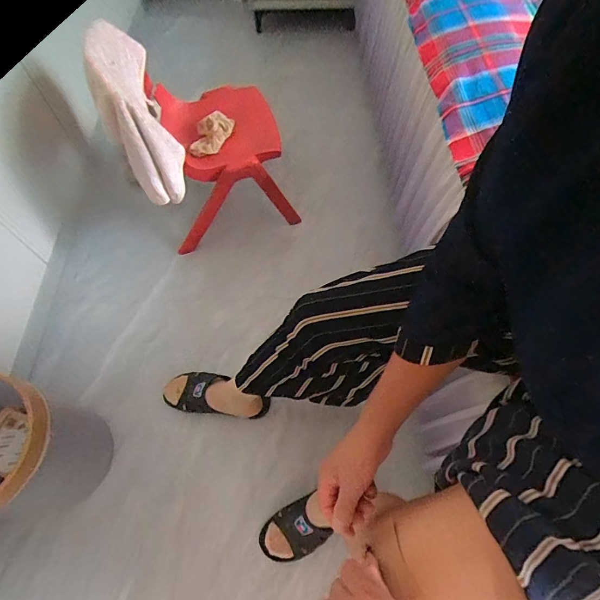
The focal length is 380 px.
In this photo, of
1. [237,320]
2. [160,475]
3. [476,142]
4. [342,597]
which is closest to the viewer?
[342,597]

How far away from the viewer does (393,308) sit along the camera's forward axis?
510mm

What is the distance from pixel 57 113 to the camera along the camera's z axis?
2.971 feet

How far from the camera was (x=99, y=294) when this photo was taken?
1036mm

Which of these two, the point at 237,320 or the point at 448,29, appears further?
the point at 237,320

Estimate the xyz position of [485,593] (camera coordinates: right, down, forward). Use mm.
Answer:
(162, 256, 329)

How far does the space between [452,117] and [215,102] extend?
59.6 centimetres

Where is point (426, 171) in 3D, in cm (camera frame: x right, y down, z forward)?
(26.8, -27.3, 80.0)

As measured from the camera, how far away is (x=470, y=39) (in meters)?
0.740

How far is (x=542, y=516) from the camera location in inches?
13.49

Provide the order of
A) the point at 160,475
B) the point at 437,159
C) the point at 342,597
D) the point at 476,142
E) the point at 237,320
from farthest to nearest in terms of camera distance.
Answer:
1. the point at 237,320
2. the point at 160,475
3. the point at 437,159
4. the point at 476,142
5. the point at 342,597

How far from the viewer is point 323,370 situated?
2.116 ft

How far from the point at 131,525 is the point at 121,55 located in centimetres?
101.9

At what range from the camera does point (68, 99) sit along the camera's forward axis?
945 millimetres

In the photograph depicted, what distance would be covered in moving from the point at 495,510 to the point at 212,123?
94.0 centimetres

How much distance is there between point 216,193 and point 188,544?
0.818 metres

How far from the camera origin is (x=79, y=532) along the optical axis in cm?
79.2

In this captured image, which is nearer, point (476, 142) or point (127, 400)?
point (476, 142)

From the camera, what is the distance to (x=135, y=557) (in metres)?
0.793

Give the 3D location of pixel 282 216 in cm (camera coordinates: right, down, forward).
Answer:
(-5.3, -24.8, 111.7)

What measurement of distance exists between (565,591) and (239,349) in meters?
0.775

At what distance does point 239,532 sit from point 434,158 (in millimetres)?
883

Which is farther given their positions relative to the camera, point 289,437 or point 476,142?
point 289,437
